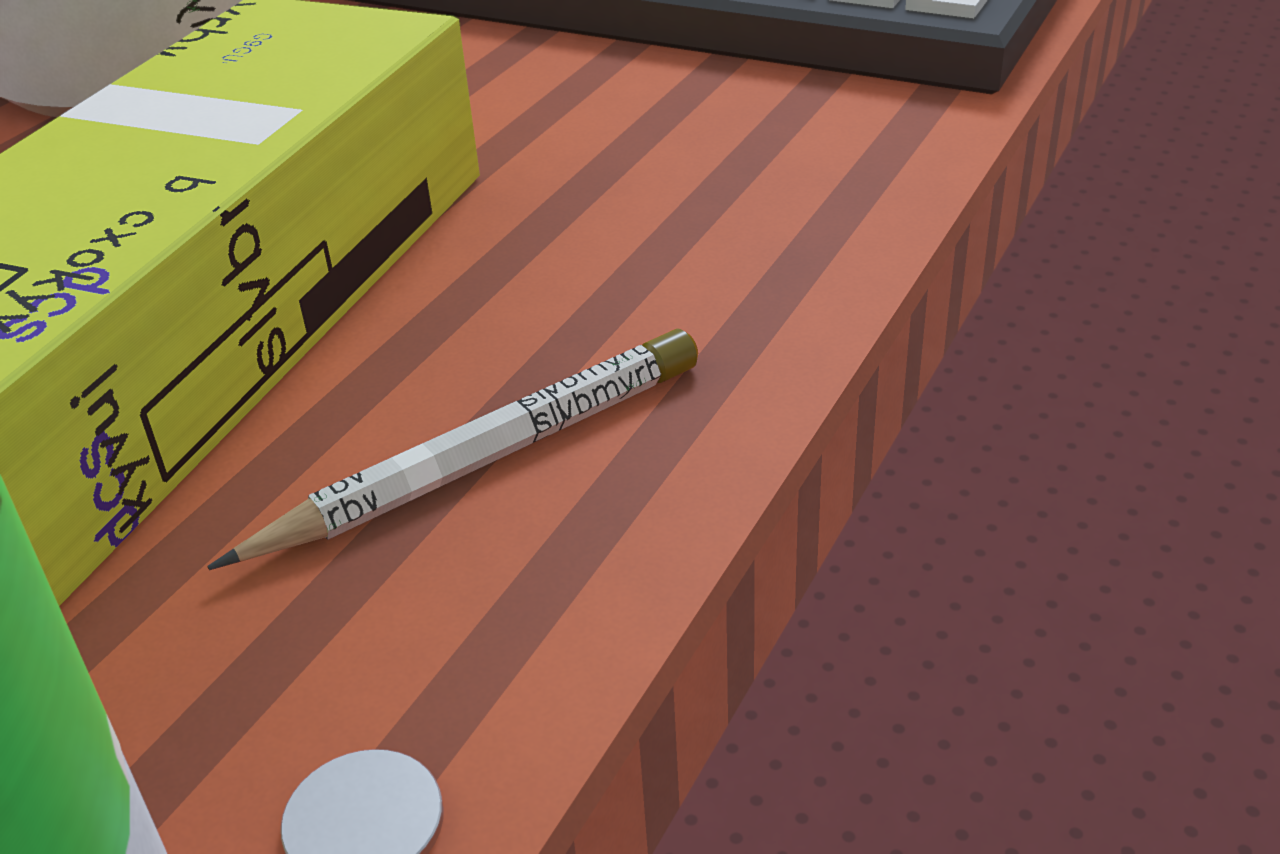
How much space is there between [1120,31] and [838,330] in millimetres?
196

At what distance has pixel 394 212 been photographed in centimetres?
25.7

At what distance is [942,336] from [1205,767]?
1104mm

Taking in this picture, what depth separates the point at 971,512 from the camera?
1508 mm

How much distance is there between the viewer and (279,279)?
0.226m

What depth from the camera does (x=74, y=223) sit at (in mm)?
206

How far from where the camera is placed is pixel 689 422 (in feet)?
0.716

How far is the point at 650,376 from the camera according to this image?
222 millimetres

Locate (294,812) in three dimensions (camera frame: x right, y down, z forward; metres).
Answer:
(-0.041, 0.045, 0.160)

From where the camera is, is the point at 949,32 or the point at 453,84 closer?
the point at 453,84

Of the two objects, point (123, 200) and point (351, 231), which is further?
point (351, 231)

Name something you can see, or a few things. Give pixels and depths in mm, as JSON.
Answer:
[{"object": "pencil", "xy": [471, 446], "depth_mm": 207}]

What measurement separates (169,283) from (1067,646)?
1270mm

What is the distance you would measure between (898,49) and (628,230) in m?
0.088

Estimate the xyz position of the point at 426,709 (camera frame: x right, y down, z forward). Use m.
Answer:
(-0.027, 0.036, 0.174)

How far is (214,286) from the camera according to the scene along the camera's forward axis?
21.0 cm

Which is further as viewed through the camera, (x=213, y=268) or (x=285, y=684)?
(x=213, y=268)

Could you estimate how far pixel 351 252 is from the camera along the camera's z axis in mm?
245
